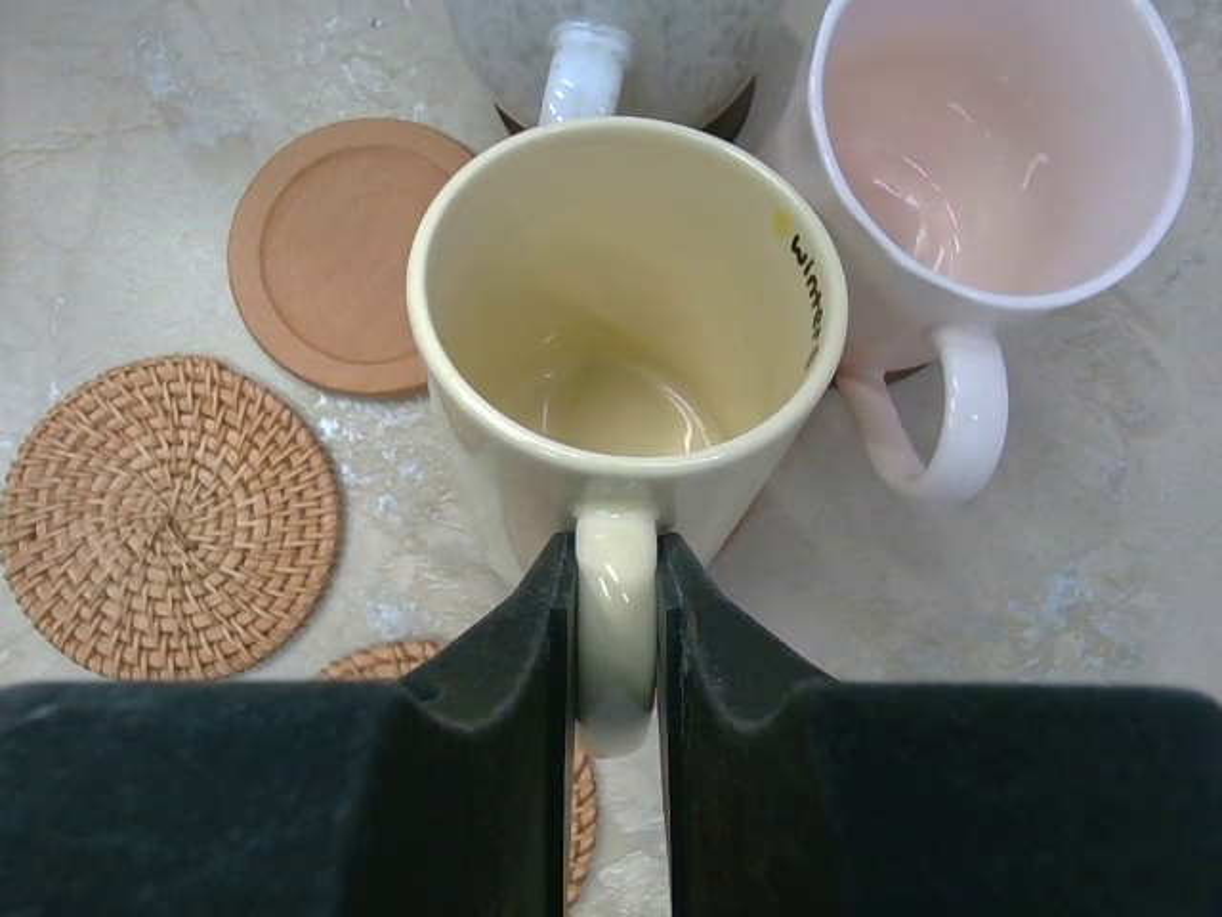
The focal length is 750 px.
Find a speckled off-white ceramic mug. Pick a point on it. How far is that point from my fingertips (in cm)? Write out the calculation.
Where the fingertips would meet: at (617, 548), depth ≈ 15.0 cm
Speckled off-white ceramic mug: at (676, 58), depth ≈ 17.9 cm
Ahead = object depth − fingertip depth = 17.9 − 15.0 = 2.9 cm
Right of the fingertips ≈ 1.4 cm
Down from the fingertips ≈ -11.5 cm
Distance = √(ahead² + right² + down²) = √(2.9² + 1.4² + (-11.5)²) = 11.9 cm
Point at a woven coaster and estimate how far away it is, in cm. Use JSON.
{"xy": [172, 501], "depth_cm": 22.4}
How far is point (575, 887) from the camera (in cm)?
22.8
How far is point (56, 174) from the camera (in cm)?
23.4
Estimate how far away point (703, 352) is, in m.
0.191
